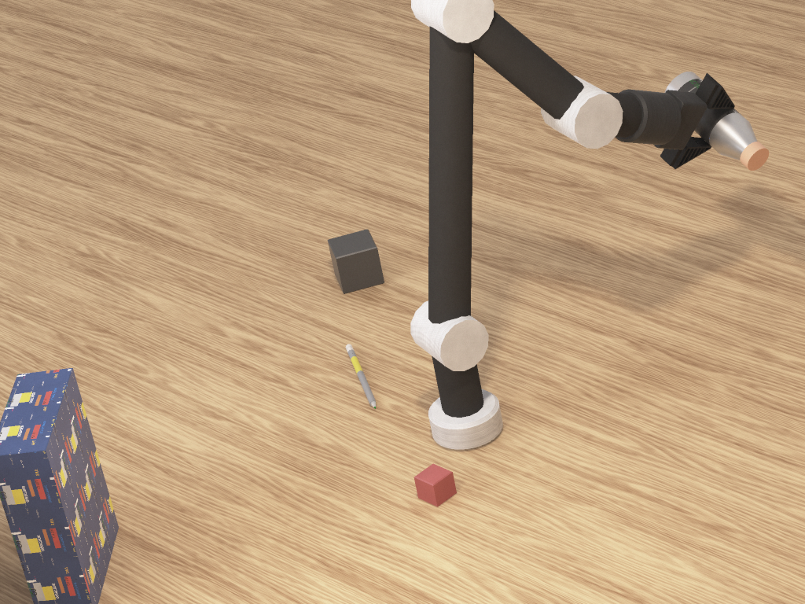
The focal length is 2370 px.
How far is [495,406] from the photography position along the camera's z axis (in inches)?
102.50

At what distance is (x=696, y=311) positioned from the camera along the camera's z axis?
9.073ft

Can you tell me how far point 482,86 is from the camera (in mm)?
3385

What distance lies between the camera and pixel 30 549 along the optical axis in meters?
2.418

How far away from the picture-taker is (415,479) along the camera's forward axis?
2522 mm

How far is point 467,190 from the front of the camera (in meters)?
2.479

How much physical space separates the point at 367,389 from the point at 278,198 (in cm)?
54.2

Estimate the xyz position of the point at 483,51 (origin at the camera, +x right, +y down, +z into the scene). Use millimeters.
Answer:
(83, -256, 2418)

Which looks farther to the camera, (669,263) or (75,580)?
(669,263)

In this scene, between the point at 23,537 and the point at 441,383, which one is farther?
the point at 441,383

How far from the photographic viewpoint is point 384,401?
2.715 meters

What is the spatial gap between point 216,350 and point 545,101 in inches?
24.69

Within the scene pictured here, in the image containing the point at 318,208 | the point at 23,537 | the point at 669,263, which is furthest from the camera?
the point at 318,208

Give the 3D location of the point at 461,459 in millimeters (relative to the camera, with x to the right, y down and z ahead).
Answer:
(64, 172, 2586)

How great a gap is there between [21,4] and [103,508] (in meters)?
1.636

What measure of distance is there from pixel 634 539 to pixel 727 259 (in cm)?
55.4

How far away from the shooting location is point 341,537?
2.501 m
